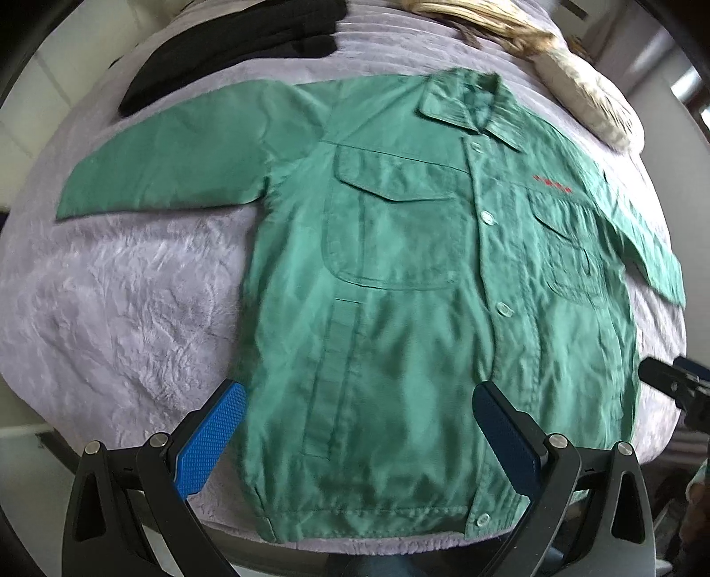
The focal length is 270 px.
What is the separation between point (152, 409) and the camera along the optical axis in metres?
0.212

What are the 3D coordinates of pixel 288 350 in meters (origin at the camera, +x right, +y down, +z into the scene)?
(-0.059, 0.042, 0.230)

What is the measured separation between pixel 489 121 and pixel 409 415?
46.4 cm

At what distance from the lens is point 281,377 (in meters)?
0.223

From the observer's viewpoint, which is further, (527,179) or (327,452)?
(527,179)

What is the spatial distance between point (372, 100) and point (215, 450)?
1.433ft

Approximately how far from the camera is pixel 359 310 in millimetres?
255

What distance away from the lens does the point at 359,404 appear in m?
0.226

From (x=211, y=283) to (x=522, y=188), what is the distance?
436 mm

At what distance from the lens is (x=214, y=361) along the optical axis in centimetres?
23.5

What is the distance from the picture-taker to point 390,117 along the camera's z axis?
0.324 meters

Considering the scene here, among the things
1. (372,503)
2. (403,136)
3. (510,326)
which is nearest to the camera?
(372,503)

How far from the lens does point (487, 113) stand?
0.356 metres

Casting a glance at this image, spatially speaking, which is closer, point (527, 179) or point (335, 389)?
point (335, 389)

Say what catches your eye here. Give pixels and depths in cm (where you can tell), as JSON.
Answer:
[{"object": "cream ruched pillow", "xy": [589, 101]}, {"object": "green button-up work jacket", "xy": [400, 283], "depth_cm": 27.0}, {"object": "black garment", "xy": [230, 47]}]

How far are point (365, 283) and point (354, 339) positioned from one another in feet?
0.183

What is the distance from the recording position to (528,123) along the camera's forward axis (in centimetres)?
35.0

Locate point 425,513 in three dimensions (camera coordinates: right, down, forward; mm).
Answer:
(67, 204, 200)
